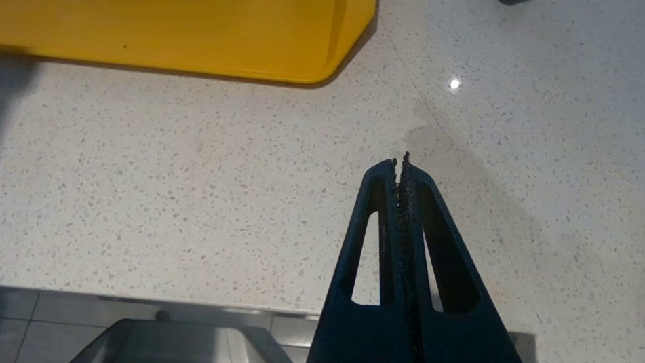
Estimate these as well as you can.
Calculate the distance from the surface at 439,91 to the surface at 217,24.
0.209 m

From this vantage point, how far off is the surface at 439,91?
0.373 m

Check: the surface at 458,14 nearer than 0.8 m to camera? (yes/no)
yes

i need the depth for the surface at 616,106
0.363 m

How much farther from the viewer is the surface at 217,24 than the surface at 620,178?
0.070 m

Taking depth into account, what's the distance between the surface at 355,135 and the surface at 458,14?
0.161 m

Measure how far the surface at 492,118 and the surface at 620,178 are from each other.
0.115 m

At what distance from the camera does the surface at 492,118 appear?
0.362 m

